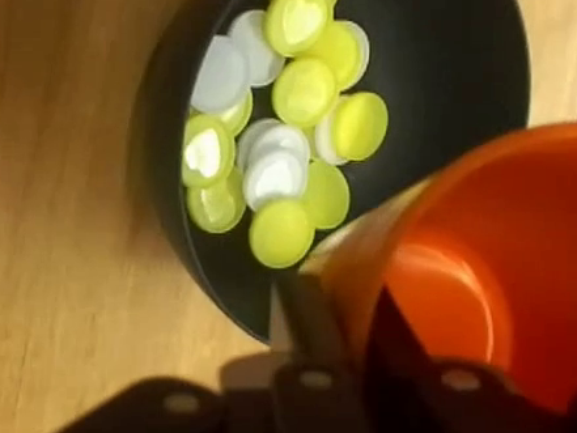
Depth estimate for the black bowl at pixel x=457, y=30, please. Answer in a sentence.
The black bowl at pixel x=457, y=30 sits about 0.403 m away.
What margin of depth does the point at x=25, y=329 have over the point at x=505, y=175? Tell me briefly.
0.174 m farther.
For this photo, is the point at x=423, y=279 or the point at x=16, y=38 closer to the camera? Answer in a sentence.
Pretty sure it's the point at x=423, y=279.
